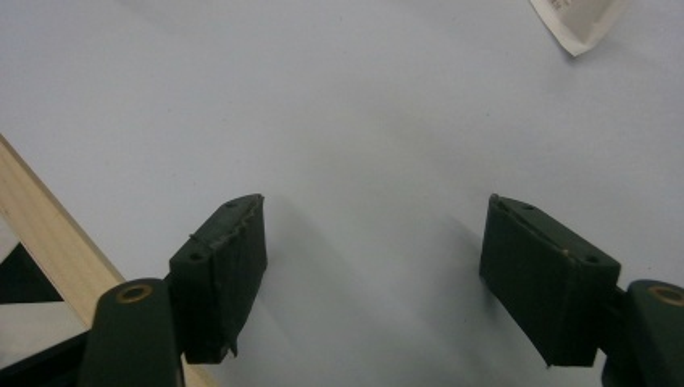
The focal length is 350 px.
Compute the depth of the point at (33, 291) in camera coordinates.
111 millimetres.

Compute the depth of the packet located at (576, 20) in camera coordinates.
145 millimetres.

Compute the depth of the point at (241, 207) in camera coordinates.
84 millimetres.

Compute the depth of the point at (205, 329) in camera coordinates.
67 millimetres.

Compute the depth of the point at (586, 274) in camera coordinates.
61 millimetres.

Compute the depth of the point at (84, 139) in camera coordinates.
125 millimetres.

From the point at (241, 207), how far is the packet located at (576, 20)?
156 millimetres.

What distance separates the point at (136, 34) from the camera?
146 millimetres.

